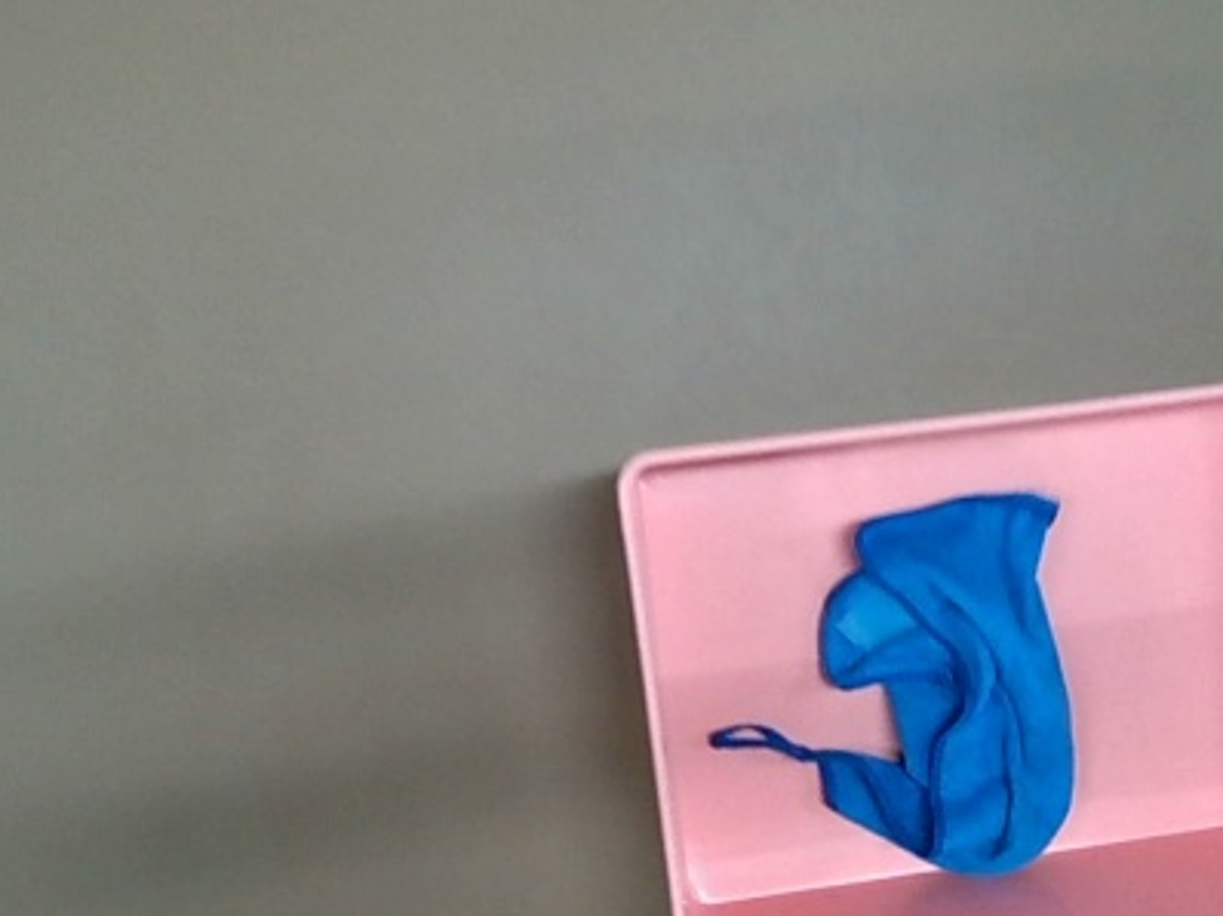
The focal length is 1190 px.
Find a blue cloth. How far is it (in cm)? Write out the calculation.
Location: (938, 622)
Edges: (861, 825), (1039, 499)
Size in the image = sqrt((1039 - 861)**2 + (825 - 499)**2) = 371 px
True size ~ 17.8 cm
Distance from the camera = focal length * true size / size in the image = 1190 * 17.8 / 371 = 57.1 cm
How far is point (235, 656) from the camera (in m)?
0.552
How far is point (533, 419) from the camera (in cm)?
54.5
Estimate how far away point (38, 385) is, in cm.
52.5
